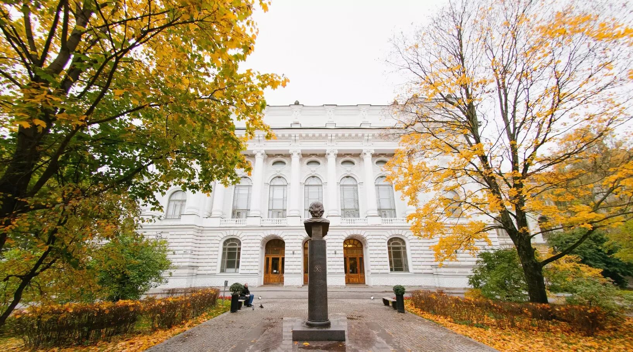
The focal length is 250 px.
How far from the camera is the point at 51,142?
4.32 m

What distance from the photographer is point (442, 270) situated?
68.4 ft

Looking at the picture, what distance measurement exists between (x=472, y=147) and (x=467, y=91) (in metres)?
3.10

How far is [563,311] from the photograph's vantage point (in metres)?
7.74

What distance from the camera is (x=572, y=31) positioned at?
8.09 meters

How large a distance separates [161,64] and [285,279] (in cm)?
1942

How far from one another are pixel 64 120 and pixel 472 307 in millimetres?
11820

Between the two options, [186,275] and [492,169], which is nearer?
[492,169]

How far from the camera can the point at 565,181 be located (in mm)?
8305

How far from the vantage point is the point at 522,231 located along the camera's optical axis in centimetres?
937

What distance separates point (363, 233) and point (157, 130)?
19.6 meters

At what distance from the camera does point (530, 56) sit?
9.16 meters

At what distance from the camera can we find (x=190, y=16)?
13.5 feet

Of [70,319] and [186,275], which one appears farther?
[186,275]

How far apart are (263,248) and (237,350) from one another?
59.5 feet

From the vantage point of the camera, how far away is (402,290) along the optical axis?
11031 millimetres

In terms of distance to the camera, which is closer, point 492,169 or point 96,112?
point 96,112

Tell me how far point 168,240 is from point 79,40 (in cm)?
2040

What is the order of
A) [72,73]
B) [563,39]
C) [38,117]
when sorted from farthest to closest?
[563,39], [72,73], [38,117]

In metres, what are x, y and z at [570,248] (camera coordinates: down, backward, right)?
(2.62, -9.00, 9.17)

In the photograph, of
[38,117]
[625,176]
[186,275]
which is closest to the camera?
[38,117]

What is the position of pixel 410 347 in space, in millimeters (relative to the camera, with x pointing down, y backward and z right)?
(4157, -6051, 2292)

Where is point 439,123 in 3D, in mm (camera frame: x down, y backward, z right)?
(-3033, -14523, 7148)
